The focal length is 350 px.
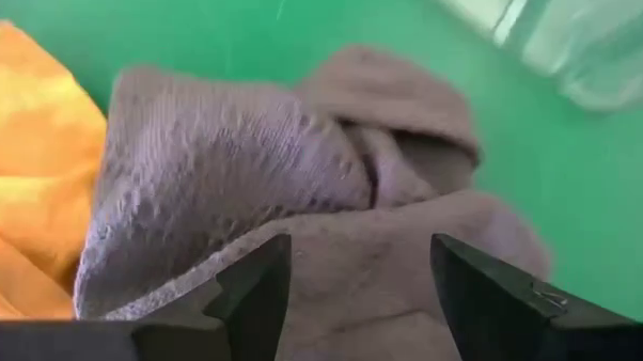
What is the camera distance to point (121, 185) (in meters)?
0.13

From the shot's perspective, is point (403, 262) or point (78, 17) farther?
point (78, 17)

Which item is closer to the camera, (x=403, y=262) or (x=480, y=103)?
(x=403, y=262)

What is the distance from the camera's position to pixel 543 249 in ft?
0.47

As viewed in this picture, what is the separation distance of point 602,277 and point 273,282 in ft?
0.72

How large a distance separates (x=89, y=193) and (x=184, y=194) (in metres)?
0.06

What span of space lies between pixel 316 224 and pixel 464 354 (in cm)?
6.5

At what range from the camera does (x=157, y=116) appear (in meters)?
0.13

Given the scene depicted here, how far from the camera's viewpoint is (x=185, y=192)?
0.13m

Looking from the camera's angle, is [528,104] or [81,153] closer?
[81,153]

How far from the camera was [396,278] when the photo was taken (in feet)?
0.46

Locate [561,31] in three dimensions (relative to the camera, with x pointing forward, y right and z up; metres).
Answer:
(0.213, 0.151, 0.094)

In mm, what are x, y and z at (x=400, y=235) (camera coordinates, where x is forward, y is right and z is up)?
(133, 30, -21)

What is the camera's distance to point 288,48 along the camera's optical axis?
19.1cm

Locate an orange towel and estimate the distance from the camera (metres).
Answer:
(34,174), 0.157 metres

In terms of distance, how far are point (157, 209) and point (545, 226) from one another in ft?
0.68

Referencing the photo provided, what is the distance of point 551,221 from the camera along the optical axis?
0.20 m

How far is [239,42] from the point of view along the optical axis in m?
0.19
